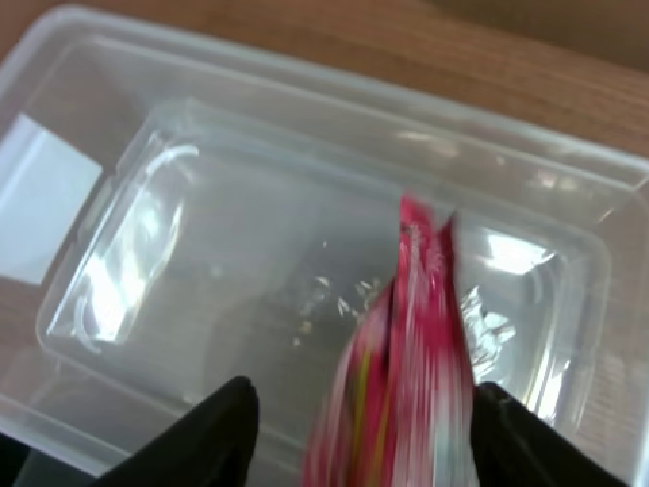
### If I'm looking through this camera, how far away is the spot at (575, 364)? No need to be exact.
The camera is 24 centimetres from the spot at (575, 364).

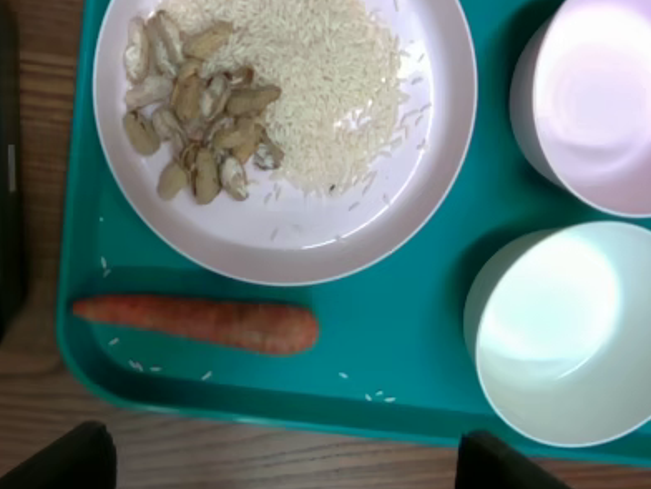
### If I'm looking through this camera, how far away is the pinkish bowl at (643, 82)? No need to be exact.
The camera is 30 centimetres from the pinkish bowl at (643, 82).

